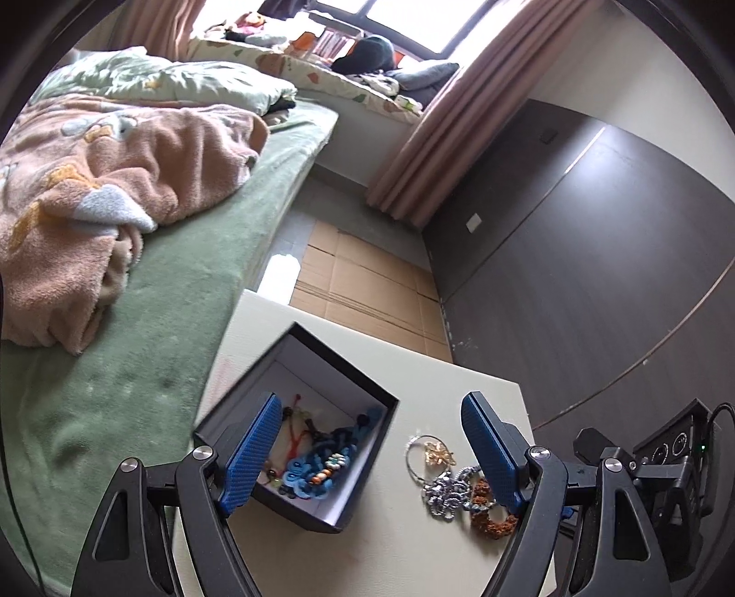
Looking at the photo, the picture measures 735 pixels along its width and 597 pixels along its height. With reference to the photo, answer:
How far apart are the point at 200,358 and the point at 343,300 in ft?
2.709

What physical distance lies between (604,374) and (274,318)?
2.506 feet

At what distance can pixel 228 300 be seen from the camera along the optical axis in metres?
0.262

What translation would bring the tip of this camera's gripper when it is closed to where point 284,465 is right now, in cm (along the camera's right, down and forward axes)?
(-6.4, 7.4, 5.4)

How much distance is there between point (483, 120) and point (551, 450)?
1.538 m

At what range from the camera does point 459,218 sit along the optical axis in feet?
4.706

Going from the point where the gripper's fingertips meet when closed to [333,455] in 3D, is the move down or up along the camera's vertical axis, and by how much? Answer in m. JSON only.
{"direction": "down", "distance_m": 0.064}

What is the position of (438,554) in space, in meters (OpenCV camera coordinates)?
(0.064, 0.221, 0.193)

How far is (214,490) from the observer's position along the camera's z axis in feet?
0.204

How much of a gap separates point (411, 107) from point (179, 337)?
162.4 centimetres

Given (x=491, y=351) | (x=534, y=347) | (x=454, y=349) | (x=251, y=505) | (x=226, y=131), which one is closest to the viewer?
(x=251, y=505)

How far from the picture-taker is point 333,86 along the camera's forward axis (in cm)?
112.3

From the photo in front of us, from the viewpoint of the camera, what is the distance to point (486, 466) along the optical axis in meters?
0.084

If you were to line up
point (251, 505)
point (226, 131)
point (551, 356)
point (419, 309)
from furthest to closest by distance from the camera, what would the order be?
point (419, 309)
point (551, 356)
point (226, 131)
point (251, 505)

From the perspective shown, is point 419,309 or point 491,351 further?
point 419,309

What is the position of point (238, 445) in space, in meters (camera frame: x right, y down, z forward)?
(-0.042, 0.040, 0.077)

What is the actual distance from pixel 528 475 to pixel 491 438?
20 millimetres

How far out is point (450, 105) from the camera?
1.083m

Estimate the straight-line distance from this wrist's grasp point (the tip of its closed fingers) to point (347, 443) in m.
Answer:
0.099

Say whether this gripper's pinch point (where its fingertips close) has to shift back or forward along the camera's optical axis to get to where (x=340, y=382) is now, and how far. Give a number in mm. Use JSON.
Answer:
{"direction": "forward", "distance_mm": 95}

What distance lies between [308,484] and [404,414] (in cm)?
14.3

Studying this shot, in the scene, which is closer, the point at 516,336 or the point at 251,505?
the point at 251,505

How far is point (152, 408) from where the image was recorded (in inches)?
6.25

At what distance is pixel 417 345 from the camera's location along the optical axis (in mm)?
1075

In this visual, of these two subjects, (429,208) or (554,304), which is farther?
(429,208)

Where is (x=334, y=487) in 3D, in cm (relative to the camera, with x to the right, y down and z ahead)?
(-2.4, 11.6, 17.1)

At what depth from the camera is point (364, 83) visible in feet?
4.001
